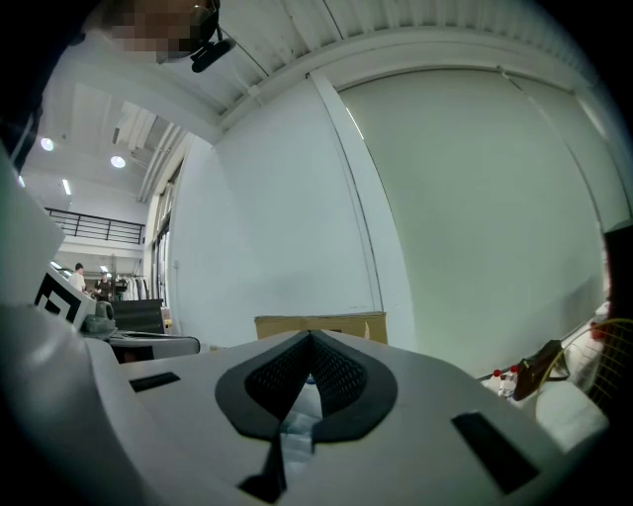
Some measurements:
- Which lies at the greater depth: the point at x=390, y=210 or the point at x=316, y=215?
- The point at x=316, y=215.
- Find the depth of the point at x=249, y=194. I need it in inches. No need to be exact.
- Approx. 34 in.
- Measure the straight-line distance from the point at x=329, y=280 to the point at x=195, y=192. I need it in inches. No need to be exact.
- Approx. 67 in.
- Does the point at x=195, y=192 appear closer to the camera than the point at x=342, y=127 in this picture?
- No.
